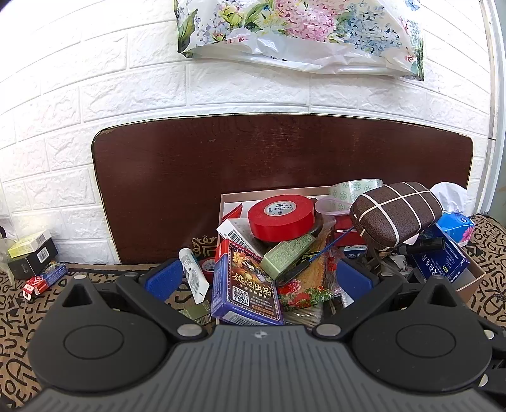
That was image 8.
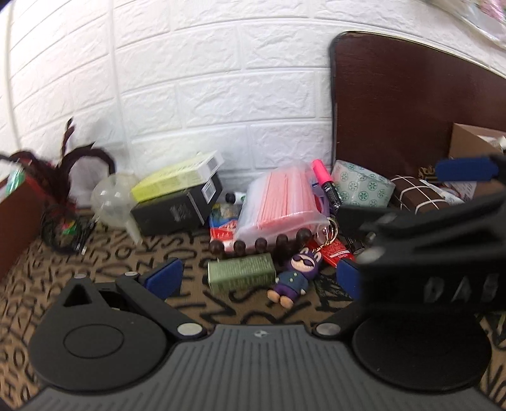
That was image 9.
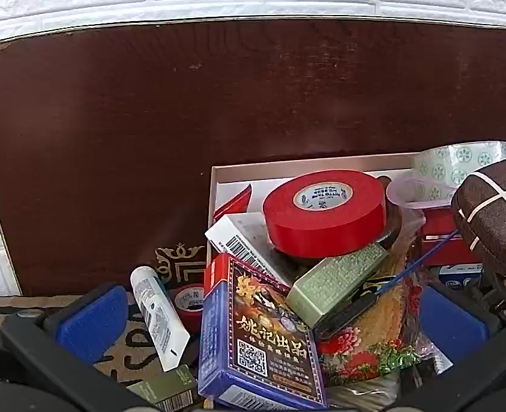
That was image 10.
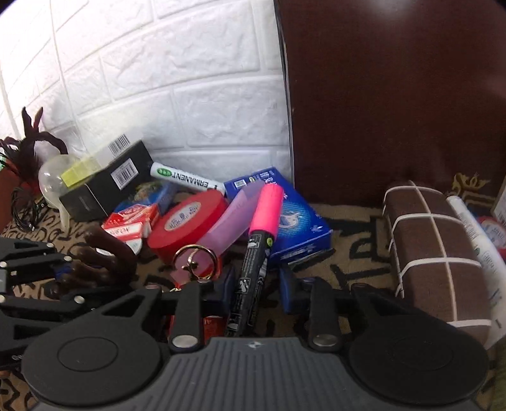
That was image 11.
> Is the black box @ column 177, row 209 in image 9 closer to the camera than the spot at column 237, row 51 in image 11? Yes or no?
no
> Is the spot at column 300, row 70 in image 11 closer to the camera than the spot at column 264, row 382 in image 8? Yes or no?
no
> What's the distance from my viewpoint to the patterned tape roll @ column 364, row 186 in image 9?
25.6 cm
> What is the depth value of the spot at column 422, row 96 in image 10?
37.1 cm
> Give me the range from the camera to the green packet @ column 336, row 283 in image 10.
22.9 cm
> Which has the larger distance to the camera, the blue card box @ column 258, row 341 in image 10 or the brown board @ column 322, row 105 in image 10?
the brown board
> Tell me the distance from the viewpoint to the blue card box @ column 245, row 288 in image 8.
18.6 cm
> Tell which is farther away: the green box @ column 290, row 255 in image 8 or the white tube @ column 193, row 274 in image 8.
the white tube
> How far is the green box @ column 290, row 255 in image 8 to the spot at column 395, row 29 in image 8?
38.3 cm
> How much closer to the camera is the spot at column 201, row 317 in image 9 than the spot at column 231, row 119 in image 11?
3.0 cm
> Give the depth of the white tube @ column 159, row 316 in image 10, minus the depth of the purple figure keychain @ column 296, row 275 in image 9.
14.5 cm
